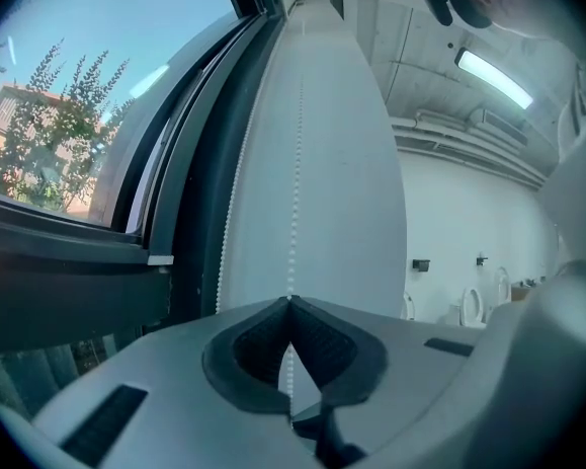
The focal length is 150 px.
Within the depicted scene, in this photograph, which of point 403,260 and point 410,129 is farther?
point 410,129

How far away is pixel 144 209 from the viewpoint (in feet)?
0.400

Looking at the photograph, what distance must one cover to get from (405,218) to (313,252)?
0.114 m

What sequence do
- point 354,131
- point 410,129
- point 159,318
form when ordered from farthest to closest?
point 410,129, point 354,131, point 159,318

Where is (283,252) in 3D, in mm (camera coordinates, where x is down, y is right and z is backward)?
(21, -10, -176)

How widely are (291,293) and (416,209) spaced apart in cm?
201.8

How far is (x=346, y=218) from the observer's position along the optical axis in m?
0.167

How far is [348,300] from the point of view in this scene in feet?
0.515

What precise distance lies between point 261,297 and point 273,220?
0.309 ft

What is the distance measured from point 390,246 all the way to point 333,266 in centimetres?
6.7

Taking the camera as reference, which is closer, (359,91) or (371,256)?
(371,256)

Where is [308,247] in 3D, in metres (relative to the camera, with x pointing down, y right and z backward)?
(0.015, 0.017, -0.171)

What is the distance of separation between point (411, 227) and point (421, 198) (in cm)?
41.1

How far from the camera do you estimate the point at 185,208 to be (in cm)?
16.5

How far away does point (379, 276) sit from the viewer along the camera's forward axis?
0.154m

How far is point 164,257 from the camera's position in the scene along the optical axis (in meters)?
0.132

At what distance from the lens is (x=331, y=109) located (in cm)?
18.6

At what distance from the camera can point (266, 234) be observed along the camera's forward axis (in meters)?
0.182

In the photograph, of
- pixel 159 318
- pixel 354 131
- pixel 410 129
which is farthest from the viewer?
pixel 410 129

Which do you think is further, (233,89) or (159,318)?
(233,89)

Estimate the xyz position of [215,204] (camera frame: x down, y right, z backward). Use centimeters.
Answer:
(-3.5, -9.2, -16.4)

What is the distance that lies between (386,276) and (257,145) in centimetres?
24.1

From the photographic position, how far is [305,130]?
0.623 feet
